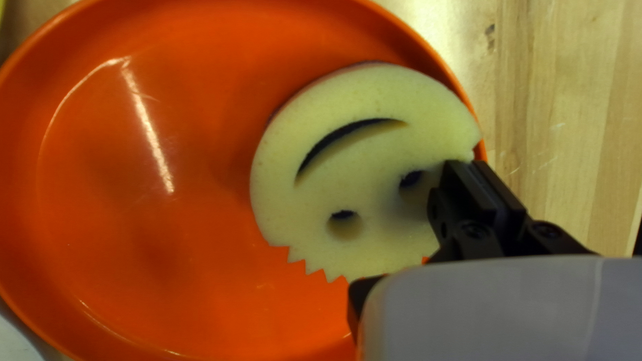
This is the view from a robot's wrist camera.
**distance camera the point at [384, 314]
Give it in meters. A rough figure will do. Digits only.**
0.07

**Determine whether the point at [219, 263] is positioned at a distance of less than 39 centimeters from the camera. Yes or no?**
yes

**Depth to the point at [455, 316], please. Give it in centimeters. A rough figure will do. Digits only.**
7

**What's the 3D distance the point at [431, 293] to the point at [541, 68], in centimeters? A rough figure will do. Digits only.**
18

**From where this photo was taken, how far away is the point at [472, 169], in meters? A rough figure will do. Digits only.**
0.14

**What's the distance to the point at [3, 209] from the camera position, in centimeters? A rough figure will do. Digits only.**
16

